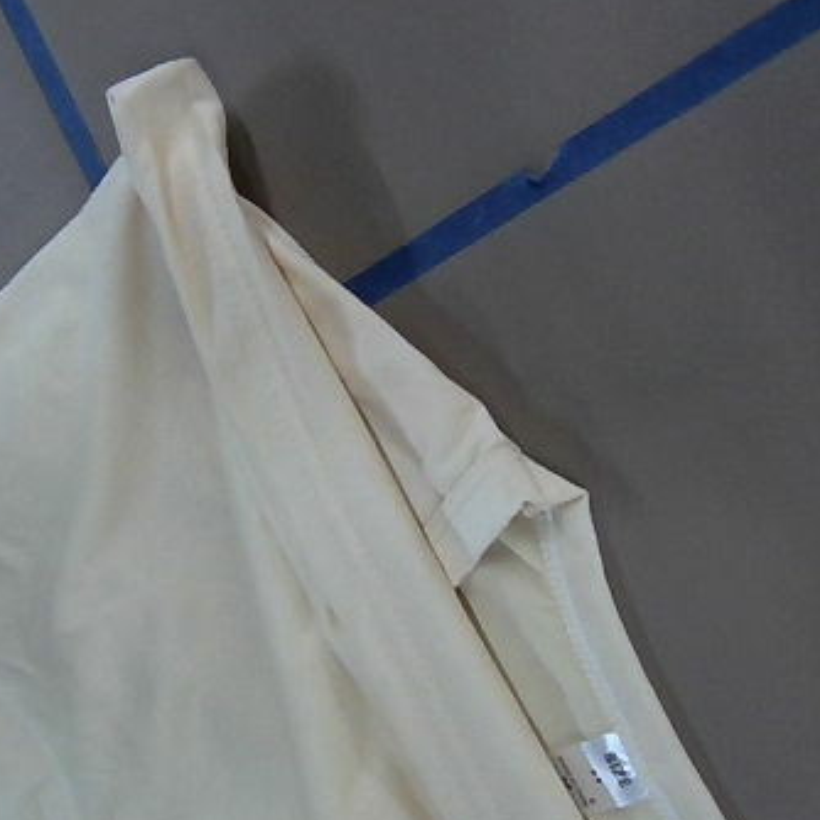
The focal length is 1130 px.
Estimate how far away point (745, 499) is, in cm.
28.5
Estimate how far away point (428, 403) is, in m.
0.308
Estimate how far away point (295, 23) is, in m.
0.324
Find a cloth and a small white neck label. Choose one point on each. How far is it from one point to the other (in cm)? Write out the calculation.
Cloth: pixel (232, 632), depth ≈ 36.1 cm
Small white neck label: pixel (597, 767), depth ≈ 30.7 cm
Offset in the image plane ≈ 11.0 cm
Depth offset = 36.1 − 30.7 = 5.4 cm
Total distance = √(offset in the image plane² + depth offset²) = √(11.0² + 5.4²) = 12.3 cm
